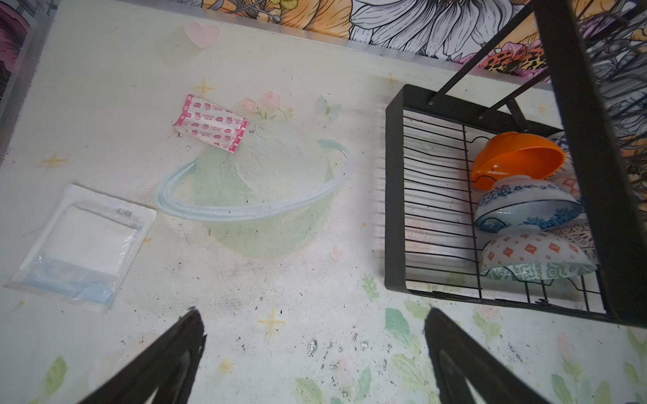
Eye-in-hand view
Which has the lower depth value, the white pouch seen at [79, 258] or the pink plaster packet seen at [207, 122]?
white pouch
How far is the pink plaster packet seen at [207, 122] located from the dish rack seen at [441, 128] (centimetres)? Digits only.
39.2
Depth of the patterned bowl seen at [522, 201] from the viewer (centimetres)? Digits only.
30.3
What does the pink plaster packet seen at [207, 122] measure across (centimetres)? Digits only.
5.5
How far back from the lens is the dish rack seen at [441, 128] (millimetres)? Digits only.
410
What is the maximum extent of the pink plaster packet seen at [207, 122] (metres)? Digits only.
0.088
